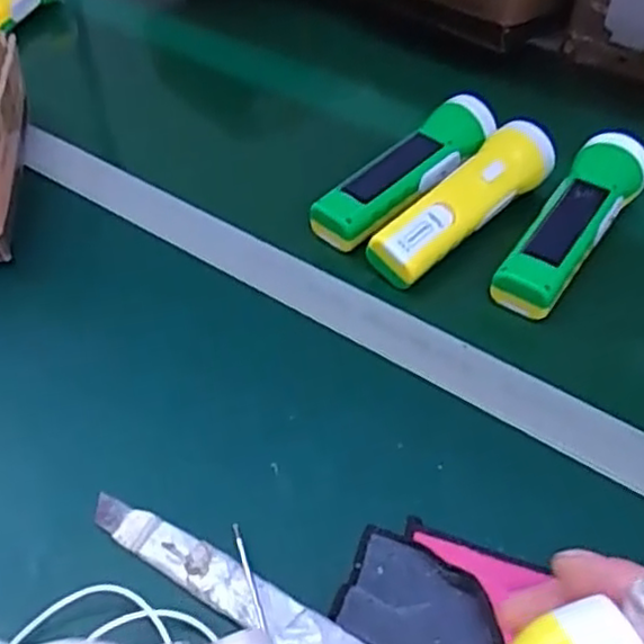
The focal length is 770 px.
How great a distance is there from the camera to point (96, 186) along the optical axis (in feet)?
2.035

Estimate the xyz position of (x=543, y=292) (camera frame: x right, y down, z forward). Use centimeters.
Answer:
(14.5, -1.9, 50.9)

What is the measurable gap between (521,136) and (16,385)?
408mm

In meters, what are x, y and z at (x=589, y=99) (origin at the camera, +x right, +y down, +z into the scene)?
(0.256, -0.213, 0.752)

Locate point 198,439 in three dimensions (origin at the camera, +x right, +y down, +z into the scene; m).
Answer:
(-0.073, 0.070, 0.453)

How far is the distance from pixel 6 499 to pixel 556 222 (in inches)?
15.93

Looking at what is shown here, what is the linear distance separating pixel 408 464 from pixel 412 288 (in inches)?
6.48

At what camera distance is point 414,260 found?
53.6cm

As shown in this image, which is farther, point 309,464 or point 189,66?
point 189,66

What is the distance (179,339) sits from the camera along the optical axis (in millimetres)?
502

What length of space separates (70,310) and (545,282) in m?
0.321

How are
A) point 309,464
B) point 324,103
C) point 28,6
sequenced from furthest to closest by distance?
point 324,103 → point 28,6 → point 309,464

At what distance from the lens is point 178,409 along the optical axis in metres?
0.467

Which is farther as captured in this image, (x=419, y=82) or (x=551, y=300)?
(x=419, y=82)

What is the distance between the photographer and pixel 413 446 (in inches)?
17.66

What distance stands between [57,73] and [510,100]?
51.2 centimetres

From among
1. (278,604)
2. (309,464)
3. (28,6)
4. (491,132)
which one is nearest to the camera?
(278,604)

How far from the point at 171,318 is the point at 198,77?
0.476 meters

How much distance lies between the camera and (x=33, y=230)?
0.590m

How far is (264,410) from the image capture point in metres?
0.466

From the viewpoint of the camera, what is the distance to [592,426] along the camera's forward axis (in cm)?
45.9

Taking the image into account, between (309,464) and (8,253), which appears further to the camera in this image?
(8,253)

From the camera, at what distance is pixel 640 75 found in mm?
739
